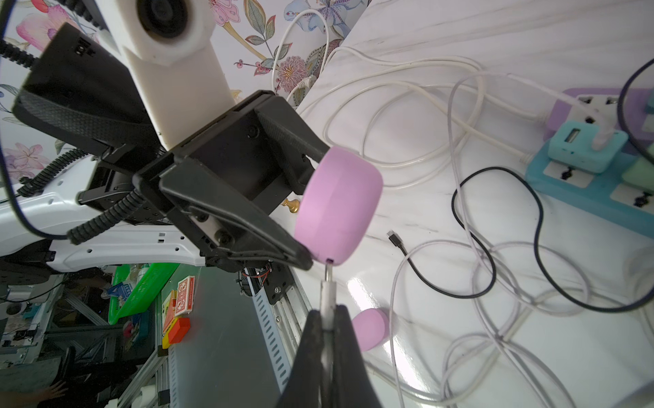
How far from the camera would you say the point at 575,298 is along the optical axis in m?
0.22

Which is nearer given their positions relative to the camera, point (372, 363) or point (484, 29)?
point (372, 363)

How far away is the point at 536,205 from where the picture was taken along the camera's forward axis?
25.7 cm

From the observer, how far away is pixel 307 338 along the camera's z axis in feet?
0.25

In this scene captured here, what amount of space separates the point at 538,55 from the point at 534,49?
0.038 feet

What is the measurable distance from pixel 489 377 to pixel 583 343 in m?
0.09

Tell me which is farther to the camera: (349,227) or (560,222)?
(560,222)

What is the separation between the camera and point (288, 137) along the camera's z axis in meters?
0.13

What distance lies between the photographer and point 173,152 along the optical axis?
4.87 inches

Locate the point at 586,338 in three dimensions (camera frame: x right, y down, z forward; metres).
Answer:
(0.244, 0.123, 0.209)

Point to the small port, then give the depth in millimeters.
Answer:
(329, 260), 91 millimeters

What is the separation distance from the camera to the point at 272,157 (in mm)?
157

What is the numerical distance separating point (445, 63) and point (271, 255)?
425 millimetres

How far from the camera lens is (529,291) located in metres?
0.24

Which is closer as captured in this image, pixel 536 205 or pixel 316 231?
pixel 316 231

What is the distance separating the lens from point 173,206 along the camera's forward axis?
125 millimetres

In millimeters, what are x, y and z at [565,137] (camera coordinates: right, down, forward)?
(221, -49, 204)

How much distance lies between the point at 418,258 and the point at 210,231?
0.928 ft
